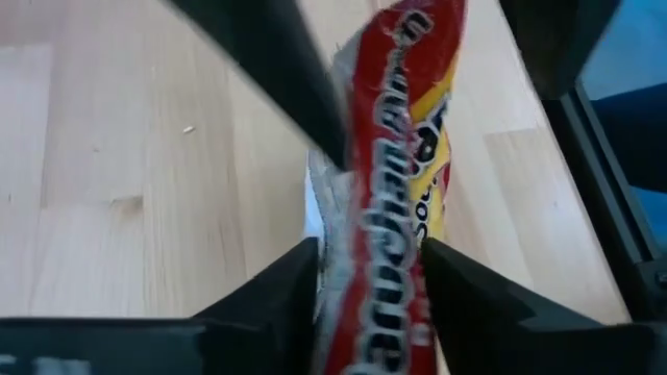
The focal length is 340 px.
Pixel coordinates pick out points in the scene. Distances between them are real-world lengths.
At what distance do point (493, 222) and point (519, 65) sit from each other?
0.362ft

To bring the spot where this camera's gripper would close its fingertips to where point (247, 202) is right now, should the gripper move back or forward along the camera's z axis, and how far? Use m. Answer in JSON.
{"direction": "forward", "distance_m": 0.062}

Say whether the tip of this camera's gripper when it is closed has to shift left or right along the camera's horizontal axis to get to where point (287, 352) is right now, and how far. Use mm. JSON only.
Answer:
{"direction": "left", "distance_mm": 20}

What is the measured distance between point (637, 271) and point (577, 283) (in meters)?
0.031

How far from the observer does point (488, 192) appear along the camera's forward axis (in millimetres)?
186

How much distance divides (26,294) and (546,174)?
10.61 inches

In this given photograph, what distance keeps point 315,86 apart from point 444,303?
6.2 cm

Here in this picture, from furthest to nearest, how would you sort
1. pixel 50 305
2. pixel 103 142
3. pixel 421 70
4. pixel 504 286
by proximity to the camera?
pixel 103 142
pixel 50 305
pixel 421 70
pixel 504 286

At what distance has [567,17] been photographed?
0.069 m

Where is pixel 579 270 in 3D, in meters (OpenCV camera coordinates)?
(0.129, 0.042, 0.177)

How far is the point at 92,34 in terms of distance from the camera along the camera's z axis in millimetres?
194

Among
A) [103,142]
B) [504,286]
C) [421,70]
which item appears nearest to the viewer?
[504,286]

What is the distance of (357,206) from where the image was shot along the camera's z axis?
80mm

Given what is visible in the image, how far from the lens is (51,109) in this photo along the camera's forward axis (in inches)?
6.99

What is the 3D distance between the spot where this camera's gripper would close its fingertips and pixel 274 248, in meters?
0.070

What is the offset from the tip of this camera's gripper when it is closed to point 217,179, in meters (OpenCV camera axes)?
(-0.072, -0.025, 0.065)

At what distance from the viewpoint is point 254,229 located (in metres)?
0.168

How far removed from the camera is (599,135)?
19.9 cm

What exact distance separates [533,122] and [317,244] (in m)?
0.173

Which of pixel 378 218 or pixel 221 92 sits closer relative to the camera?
pixel 378 218

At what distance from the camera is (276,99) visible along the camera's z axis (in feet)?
0.227

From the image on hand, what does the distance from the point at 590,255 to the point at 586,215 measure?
2.3 centimetres

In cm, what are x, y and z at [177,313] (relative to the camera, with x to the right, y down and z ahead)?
(-7.3, 5.6, 15.3)

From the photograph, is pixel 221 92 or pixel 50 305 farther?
pixel 221 92

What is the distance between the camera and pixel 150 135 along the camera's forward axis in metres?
0.178

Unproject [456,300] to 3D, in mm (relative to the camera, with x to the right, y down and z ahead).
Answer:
(28, 26, 79)

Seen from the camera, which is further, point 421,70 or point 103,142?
point 103,142
